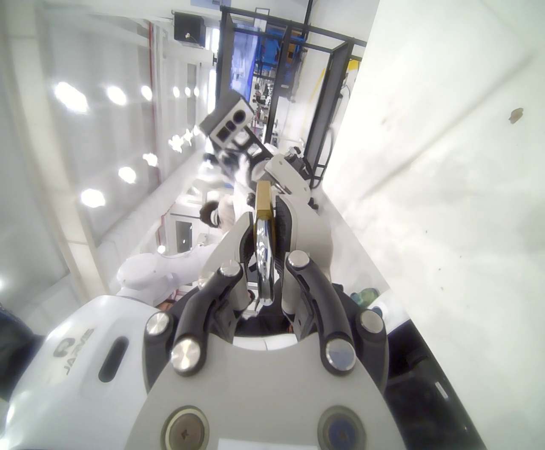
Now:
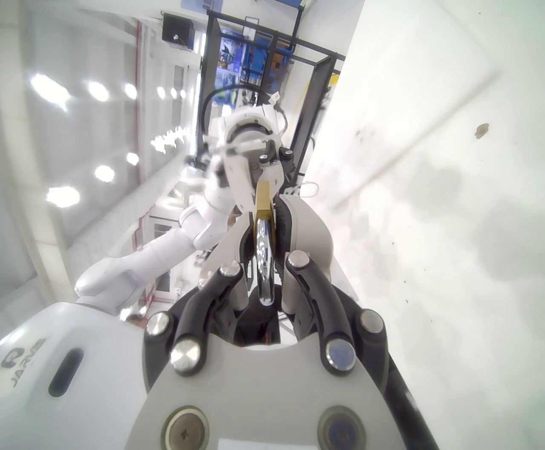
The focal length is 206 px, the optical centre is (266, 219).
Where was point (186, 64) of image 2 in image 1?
[198, 61]
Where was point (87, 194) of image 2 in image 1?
[112, 195]
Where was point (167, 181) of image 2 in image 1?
[185, 179]
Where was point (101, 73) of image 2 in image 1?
[118, 77]
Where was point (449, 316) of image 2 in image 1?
[486, 301]
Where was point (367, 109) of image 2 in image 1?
[393, 97]
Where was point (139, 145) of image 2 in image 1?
[157, 146]
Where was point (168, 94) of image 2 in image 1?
[183, 93]
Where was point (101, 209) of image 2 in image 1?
[126, 208]
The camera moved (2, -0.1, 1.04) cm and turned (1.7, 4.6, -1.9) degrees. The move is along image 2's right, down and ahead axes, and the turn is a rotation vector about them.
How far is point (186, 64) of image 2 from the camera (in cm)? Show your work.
In image 1: (198, 61)
Lens distortion: too large to triangulate
Depth by eye ≈ 482.2 cm
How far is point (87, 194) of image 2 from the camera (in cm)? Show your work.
In image 1: (112, 195)
Lens distortion: too large to triangulate
Depth by eye ≈ 394.1 cm
